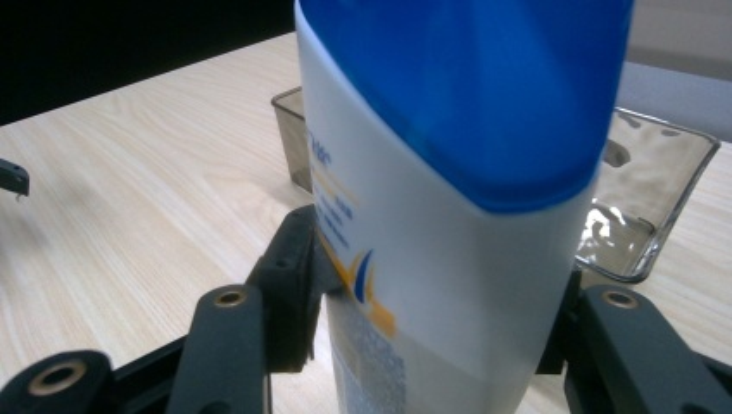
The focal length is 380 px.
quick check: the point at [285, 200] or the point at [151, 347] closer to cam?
point at [151, 347]

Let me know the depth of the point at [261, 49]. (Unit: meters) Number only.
0.610

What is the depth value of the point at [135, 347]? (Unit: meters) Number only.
0.223

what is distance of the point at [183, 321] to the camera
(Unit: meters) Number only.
0.235

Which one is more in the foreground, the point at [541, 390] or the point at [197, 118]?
point at [541, 390]

